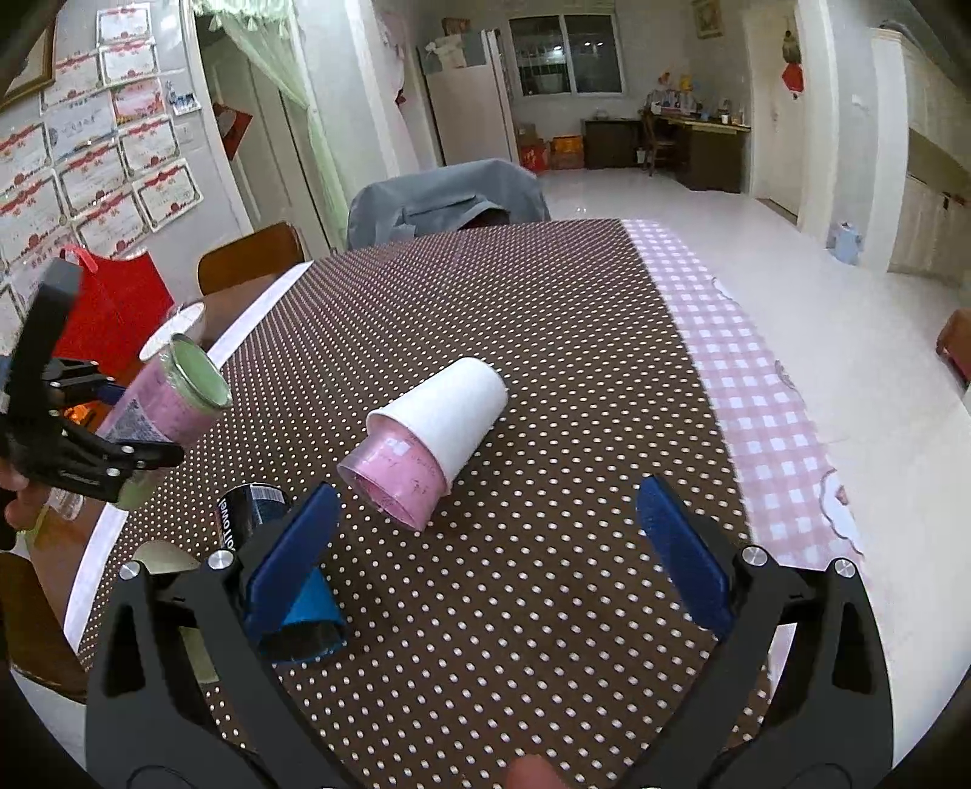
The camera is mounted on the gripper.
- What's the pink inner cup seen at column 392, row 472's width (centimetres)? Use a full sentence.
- The span of the pink inner cup seen at column 392, row 472 from edge to edge is 6.0 centimetres.
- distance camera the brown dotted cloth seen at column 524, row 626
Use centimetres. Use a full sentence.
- In this image, the depth of the brown dotted cloth seen at column 524, row 626 is roughly 18.1 centimetres.
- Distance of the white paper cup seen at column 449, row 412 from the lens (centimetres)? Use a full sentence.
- The camera sees the white paper cup seen at column 449, row 412 at a depth of 24.5 centimetres.
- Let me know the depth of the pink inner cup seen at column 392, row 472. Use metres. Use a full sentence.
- Looking through the camera, the pink inner cup seen at column 392, row 472 is about 0.208 metres away.
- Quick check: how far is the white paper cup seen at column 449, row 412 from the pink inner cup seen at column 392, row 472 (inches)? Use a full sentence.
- The distance from the white paper cup seen at column 449, row 412 to the pink inner cup seen at column 392, row 472 is 2.3 inches.
